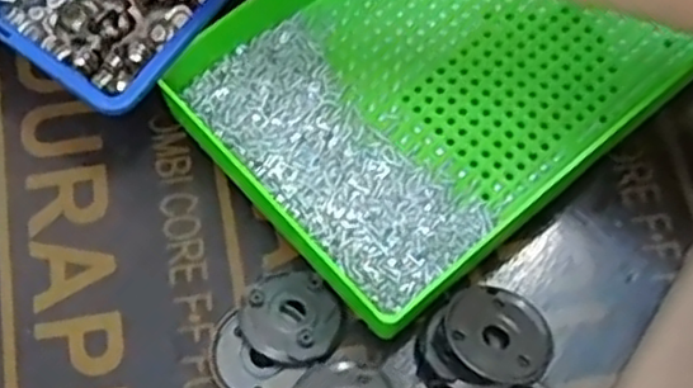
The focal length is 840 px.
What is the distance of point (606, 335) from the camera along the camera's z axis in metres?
0.346

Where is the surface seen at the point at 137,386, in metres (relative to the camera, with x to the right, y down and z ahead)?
(-0.085, 0.079, 0.335)

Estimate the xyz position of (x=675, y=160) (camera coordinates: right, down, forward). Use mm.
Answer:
(144, -14, 383)

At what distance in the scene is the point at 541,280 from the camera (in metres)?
0.352

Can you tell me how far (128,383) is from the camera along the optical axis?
0.336m

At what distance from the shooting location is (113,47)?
0.378m

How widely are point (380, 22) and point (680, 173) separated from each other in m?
0.149

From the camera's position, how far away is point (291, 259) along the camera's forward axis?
349 mm

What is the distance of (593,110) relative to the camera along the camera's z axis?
0.374 m

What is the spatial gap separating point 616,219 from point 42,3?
28.4 cm

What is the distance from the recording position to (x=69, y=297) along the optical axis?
35.0 cm

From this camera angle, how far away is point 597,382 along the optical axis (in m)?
0.337

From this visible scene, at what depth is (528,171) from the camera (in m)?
0.362

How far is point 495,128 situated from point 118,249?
17.1 centimetres

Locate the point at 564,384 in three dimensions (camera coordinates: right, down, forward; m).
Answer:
(0.086, 0.076, 0.336)

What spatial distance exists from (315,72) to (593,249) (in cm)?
14.0

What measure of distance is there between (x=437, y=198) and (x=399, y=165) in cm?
2.2

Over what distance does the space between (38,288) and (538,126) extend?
0.225m
